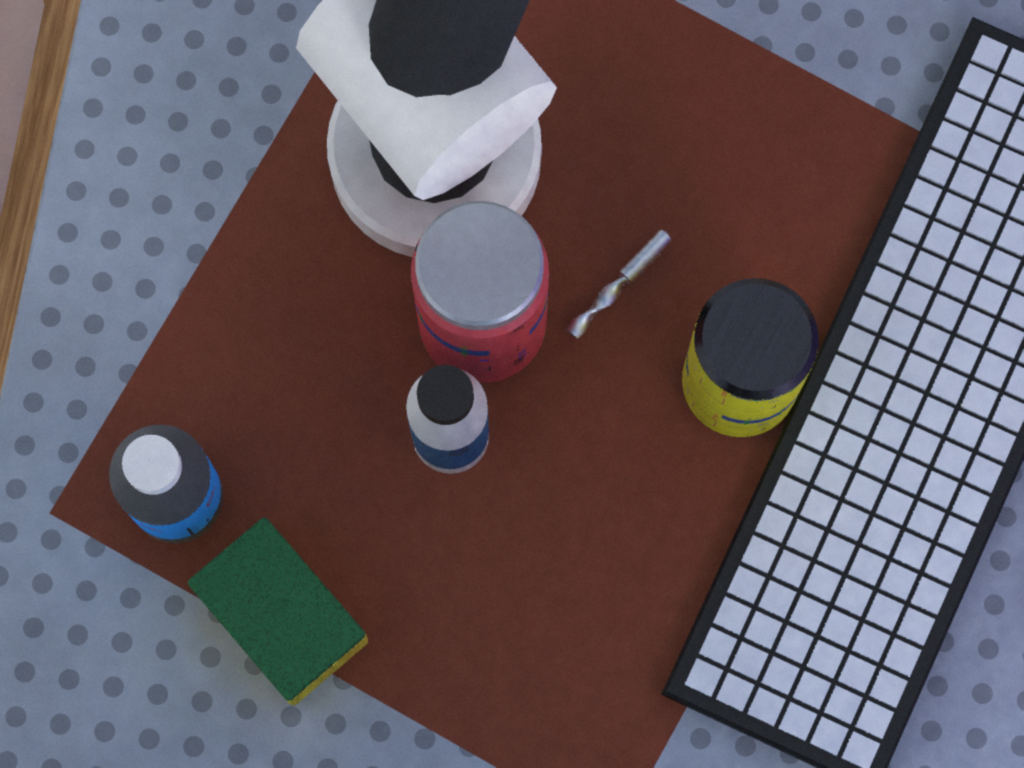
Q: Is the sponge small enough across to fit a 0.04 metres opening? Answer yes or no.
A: no
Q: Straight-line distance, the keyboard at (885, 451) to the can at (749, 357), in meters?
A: 0.14 metres
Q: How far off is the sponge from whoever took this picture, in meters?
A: 1.56 metres
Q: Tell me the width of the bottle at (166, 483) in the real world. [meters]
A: 0.05 metres
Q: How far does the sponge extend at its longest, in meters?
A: 0.09 metres
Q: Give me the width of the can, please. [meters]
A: 0.06 metres
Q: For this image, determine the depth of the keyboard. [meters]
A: 1.60 metres
